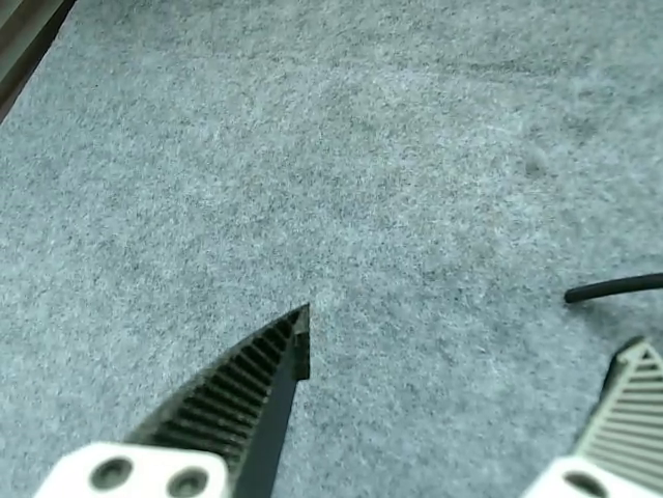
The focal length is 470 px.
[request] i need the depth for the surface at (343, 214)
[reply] I'd estimate 18.8 centimeters.
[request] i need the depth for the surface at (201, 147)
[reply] I'd estimate 23.2 centimeters.
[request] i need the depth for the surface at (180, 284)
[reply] I'd estimate 20.3 centimeters.
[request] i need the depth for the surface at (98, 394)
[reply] I'd estimate 19.7 centimeters.
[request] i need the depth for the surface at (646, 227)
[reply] I'd estimate 14.7 centimeters.
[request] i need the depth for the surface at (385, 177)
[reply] I'd estimate 18.6 centimeters.
